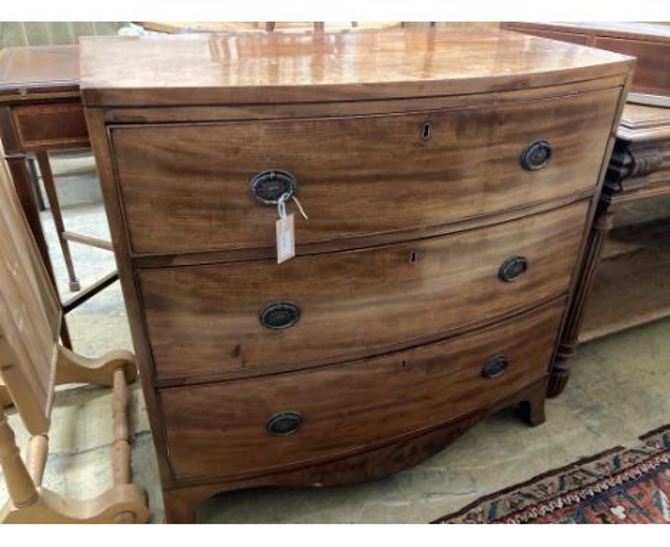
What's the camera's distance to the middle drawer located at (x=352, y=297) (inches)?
About 58.7in
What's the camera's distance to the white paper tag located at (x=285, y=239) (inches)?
About 53.3in
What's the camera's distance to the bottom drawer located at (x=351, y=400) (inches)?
About 63.9in
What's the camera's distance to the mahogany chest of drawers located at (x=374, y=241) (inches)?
About 56.7in
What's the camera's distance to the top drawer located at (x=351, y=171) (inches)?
About 53.3in
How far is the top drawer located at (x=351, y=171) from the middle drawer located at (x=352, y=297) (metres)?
About 0.251m
